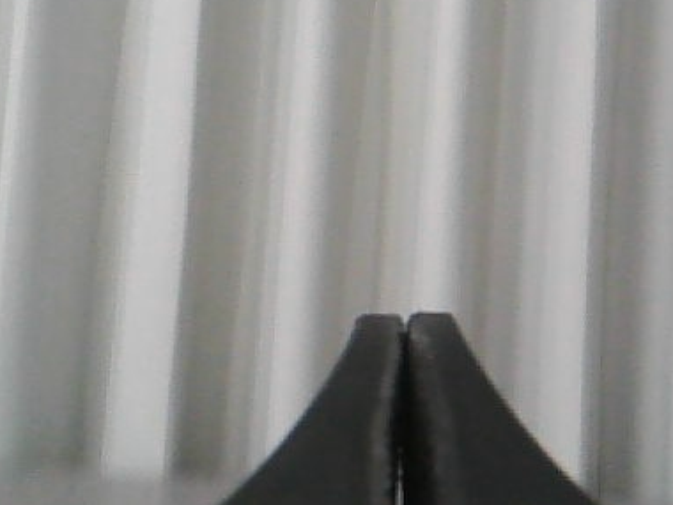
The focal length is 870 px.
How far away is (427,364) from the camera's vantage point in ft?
0.331

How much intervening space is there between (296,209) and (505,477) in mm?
719

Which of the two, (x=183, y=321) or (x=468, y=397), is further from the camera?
(x=183, y=321)

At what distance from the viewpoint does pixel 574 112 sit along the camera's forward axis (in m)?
0.768

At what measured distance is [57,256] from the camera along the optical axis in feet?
2.749

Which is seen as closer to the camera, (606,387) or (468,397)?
(468,397)

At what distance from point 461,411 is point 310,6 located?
730 mm

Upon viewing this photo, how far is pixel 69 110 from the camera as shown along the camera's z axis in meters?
0.829

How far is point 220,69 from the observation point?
0.812 meters

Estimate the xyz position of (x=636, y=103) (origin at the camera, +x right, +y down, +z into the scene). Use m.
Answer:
(0.282, -0.139, 0.798)

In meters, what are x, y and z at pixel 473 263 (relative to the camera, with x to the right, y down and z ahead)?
(0.127, 0.010, 0.807)

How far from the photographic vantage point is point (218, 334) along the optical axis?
0.832 metres

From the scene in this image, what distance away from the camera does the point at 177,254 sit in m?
0.799

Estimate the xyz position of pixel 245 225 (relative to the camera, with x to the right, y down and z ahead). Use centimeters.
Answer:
(-8.4, -2.5, 82.7)

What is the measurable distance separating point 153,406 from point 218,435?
67 millimetres

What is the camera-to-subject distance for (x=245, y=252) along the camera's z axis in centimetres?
82.7

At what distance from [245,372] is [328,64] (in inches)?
11.53

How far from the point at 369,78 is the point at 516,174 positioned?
0.539 ft

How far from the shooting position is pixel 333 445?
0.279 ft

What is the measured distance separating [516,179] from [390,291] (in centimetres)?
15.7
